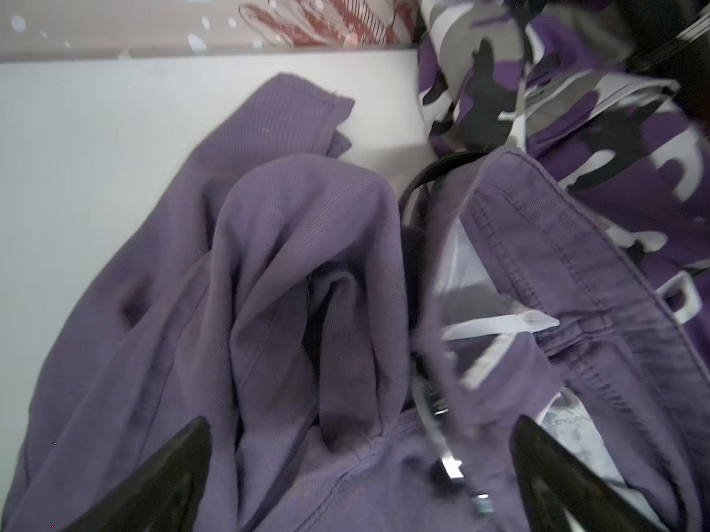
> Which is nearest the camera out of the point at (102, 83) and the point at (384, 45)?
the point at (102, 83)
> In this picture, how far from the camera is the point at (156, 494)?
7 centimeters
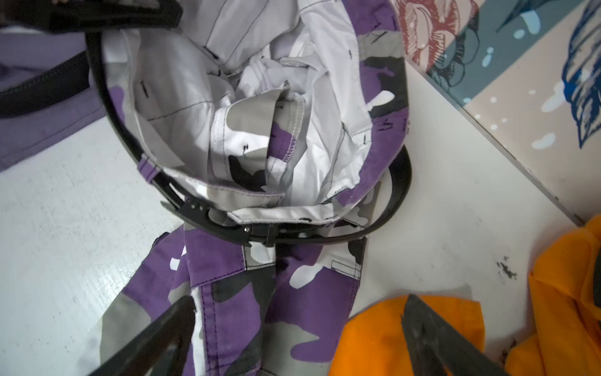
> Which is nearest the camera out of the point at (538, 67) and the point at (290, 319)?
the point at (290, 319)
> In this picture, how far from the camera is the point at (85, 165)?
25 centimeters
